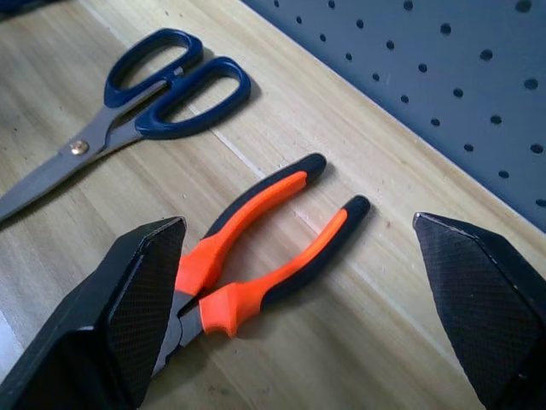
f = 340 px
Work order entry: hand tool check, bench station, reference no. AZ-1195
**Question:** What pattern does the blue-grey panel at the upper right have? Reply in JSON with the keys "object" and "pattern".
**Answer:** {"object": "blue-grey panel", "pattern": "rows of round holes"}

**Question:** What distance is the pliers located at (x=235, y=230) from the camera at? Use a full sentence.
**Answer:** By my estimate, the pliers located at (x=235, y=230) are 159 mm from the camera.

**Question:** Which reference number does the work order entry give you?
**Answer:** The reference number is AZ-1195.

**Question:** Please report the distance between the lens and point (x=389, y=376). Use a full sentence.
**Answer:** The estimated depth of point (x=389, y=376) from the camera is 144 mm.

**Question:** Need depth of point (x=101, y=247) from the camera. Use a full sentence.
**Answer:** Along the camera's viewing axis, point (x=101, y=247) is 164 mm out.

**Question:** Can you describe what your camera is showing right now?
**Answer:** A pair of pliers and a pair of scissors lie on a wood-grain surface beside a panel full of holes, with my black gripper fingers at the lower edges.

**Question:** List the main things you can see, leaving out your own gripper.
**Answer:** Scissors, pliers, wood-grain surface, perforated panel

